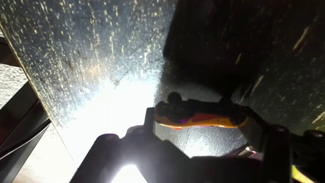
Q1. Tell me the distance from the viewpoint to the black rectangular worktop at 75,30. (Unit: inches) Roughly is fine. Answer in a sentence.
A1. Along the camera's viewing axis, the black rectangular worktop at 75,30 is 5 in out.

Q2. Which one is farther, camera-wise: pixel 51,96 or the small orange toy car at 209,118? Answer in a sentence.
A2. Between pixel 51,96 and the small orange toy car at 209,118, the greater distance from the camera belongs to pixel 51,96.

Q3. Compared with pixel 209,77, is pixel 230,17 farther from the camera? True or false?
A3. False.

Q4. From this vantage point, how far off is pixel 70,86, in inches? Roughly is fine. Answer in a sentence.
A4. Pixel 70,86 is at a depth of 7 in.

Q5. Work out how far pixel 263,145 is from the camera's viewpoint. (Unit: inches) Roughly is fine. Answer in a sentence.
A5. The image puts pixel 263,145 at a depth of 5 in.

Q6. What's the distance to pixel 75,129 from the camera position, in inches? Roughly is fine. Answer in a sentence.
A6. The z-distance from the camera to pixel 75,129 is 9 in.

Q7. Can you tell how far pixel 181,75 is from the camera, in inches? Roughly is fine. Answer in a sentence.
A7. The camera is separated from pixel 181,75 by 6 in.

